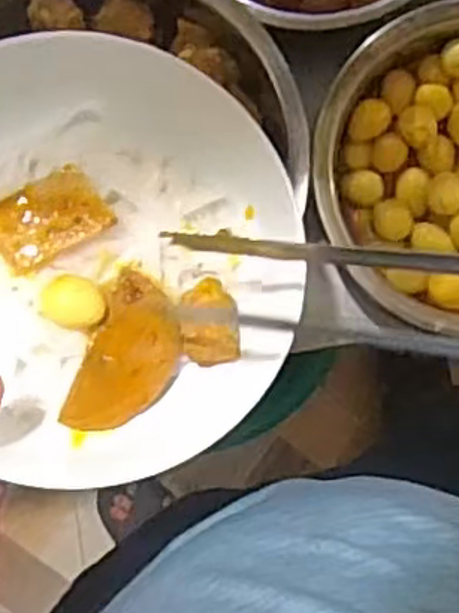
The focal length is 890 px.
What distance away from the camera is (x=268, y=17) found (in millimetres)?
516

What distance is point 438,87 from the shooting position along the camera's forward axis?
52.5cm

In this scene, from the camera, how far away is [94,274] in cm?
42.1

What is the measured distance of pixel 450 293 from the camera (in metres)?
0.510

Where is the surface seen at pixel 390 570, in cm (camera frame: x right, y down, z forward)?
(5.9, 9.6, 32.2)

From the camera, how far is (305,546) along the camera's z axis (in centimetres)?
34.9

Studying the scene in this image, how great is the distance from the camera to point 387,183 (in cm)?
53.3

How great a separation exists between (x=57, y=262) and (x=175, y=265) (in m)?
0.056

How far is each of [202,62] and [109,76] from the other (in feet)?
0.370

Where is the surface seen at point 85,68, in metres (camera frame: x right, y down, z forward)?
(-0.067, -0.112, 0.421)

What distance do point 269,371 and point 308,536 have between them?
0.258 ft

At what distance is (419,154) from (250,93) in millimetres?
113

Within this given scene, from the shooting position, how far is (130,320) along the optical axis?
1.370 ft

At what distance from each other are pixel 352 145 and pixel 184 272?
6.06 inches

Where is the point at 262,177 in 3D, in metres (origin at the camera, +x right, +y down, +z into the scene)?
(0.016, -0.062, 0.427)

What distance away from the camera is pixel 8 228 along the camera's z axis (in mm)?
410

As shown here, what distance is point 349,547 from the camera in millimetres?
340

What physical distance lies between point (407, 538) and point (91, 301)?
0.575ft
